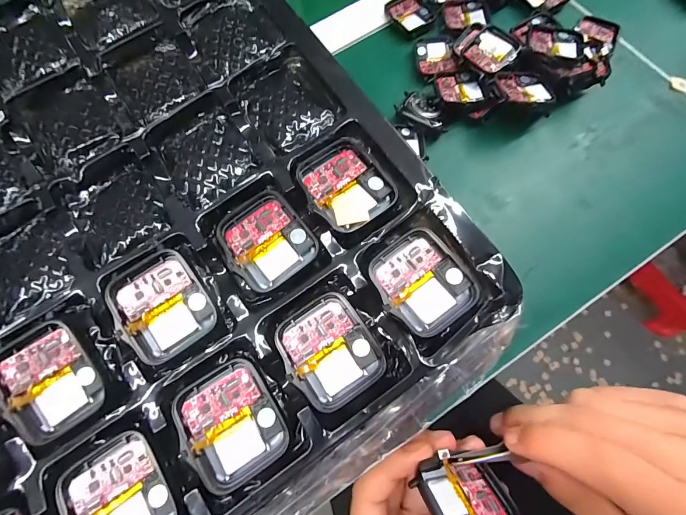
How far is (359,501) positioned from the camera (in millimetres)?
185

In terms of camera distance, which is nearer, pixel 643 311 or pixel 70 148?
pixel 70 148

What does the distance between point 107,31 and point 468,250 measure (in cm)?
22.9

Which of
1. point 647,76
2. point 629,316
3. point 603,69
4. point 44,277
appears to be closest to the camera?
point 44,277

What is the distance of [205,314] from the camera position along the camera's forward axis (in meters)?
0.149

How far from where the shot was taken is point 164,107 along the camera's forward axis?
0.177m

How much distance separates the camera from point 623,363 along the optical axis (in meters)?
0.974

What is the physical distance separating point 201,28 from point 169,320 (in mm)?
164

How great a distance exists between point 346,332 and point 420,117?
206 millimetres

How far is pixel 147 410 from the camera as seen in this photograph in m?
0.137

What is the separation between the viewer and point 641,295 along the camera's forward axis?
99.9cm

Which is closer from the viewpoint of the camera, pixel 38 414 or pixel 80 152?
pixel 38 414

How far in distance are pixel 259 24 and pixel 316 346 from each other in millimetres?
179

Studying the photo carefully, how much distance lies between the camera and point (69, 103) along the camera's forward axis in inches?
6.94

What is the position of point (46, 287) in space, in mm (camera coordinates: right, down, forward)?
(-139, 14, 153)

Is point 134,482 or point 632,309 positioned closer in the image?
point 134,482

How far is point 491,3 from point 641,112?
0.163m

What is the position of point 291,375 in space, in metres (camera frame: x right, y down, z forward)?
(-0.022, 0.049, 0.144)

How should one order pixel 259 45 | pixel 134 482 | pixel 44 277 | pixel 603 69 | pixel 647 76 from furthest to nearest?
1. pixel 647 76
2. pixel 603 69
3. pixel 259 45
4. pixel 44 277
5. pixel 134 482

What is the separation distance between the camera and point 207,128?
0.173m

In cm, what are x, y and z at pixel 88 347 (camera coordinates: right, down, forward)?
(-10.9, 3.8, 14.1)

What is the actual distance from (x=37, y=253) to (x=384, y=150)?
17.3 cm

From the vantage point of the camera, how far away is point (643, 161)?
0.976ft
